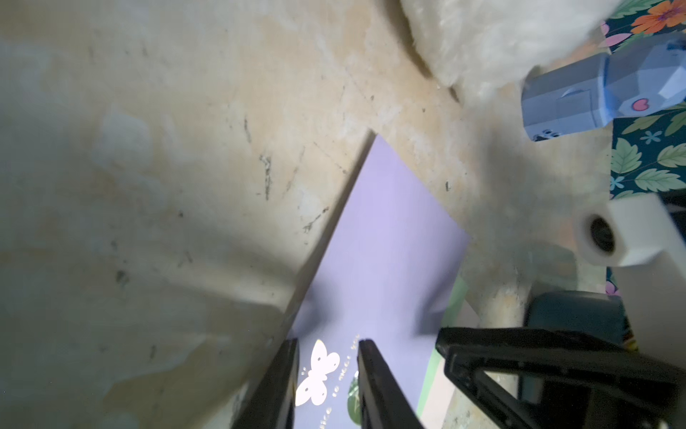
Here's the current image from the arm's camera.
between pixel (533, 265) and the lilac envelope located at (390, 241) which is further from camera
Pixel (533, 265).
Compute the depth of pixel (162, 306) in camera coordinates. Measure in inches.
3.1 in.
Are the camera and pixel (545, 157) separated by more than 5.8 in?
Yep.
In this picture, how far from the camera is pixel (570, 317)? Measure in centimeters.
22.4 cm.
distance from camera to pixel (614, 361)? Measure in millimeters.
104 mm.
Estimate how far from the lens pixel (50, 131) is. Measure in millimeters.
64 mm.
